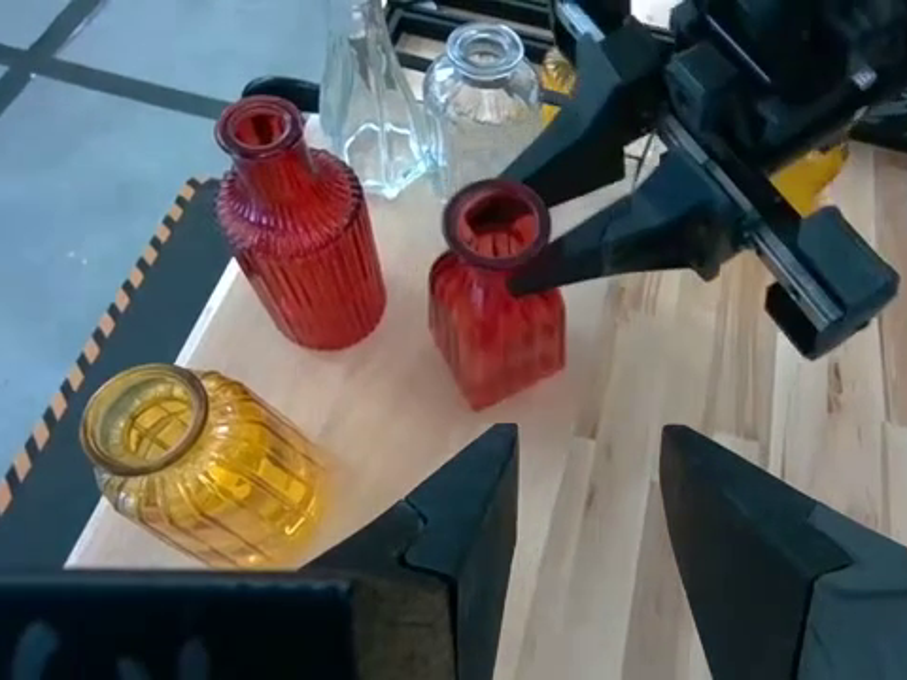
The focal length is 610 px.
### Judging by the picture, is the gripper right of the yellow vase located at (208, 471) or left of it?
right

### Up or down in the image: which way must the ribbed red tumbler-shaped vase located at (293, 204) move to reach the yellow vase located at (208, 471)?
down

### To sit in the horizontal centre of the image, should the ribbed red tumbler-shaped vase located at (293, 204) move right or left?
right

